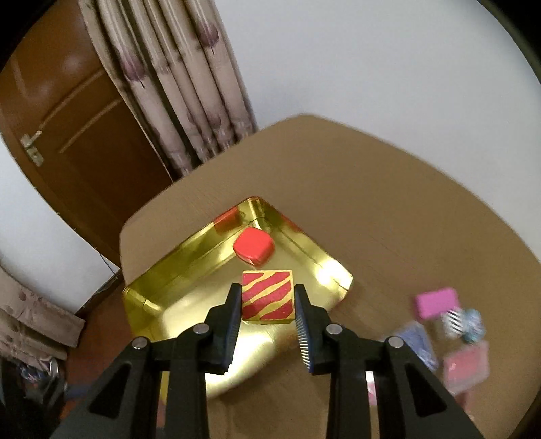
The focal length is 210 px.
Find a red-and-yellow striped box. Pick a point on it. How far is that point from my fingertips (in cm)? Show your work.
Where the fingertips would meet: pixel (269, 290), depth ≈ 12.9 cm
Red-and-yellow striped box: pixel (267, 294), depth ≈ 11.2 cm
Forward = object depth - fingertip depth = 11.2 - 12.9 = -1.7 cm
Right of the fingertips ≈ -0.1 cm
Down from the fingertips ≈ -0.2 cm
Distance = √(forward² + right² + down²) = √((-1.7)² + (-0.1)² + (-0.2)²) = 1.7 cm
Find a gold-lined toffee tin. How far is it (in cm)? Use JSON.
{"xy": [183, 267], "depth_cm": 28.2}
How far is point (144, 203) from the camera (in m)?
0.911
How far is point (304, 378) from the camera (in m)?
0.181
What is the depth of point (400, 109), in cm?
31.7
